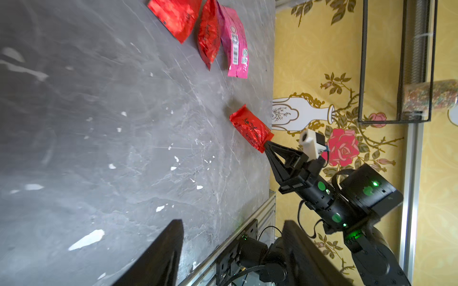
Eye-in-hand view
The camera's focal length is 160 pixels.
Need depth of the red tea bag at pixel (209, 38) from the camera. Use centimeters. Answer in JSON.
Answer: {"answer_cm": 25}
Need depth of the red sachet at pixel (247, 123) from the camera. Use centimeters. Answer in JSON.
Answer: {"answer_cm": 32}
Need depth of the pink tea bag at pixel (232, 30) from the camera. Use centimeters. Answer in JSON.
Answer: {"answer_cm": 30}
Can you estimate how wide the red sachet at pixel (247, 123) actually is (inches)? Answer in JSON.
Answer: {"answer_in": 2}
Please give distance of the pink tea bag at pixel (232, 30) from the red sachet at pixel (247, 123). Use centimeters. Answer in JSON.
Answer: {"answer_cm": 17}
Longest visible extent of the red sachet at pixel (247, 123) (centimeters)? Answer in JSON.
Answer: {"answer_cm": 9}
